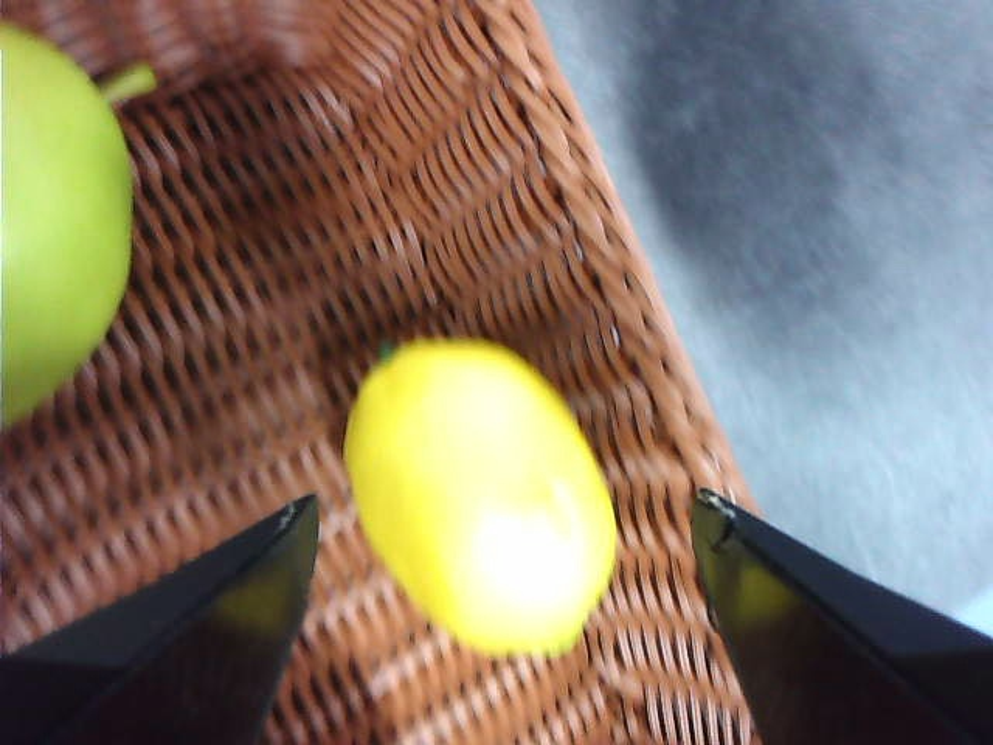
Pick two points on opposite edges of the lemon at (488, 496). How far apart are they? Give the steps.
Actual size ≈ 5.6 cm
Edges: (375, 553), (589, 446)
Apparent size = √((589 − 375)² + (553 − 446)²) = 239 px
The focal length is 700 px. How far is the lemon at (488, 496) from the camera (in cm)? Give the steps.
Distance = focal length × actual size ÷ apparent size = 700 × 5.6 ÷ 239 = 16.4 cm
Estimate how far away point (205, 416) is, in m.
0.185
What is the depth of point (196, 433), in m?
0.184
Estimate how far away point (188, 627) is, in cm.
8.7
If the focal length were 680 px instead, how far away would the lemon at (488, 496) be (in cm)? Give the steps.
Distance = focal length × actual size ÷ apparent size = 680 × 5.6 ÷ 239 = 15.9 cm
